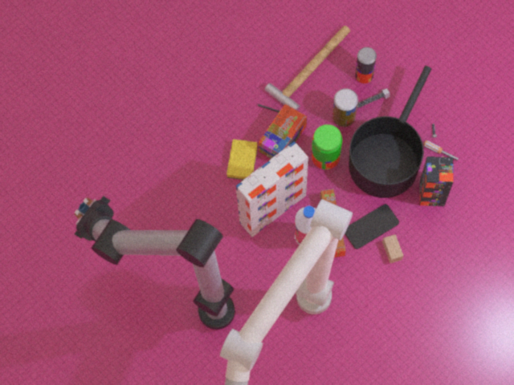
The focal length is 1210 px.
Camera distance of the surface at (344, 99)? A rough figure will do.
3.3 m

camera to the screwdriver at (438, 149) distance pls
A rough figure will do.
3.4 m

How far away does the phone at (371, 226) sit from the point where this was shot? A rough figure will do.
3.3 m

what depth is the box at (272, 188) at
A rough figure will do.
3.1 m

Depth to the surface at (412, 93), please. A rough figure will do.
3.3 m

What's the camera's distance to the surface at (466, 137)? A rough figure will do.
3.4 m

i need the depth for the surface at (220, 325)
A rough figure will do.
3.2 m

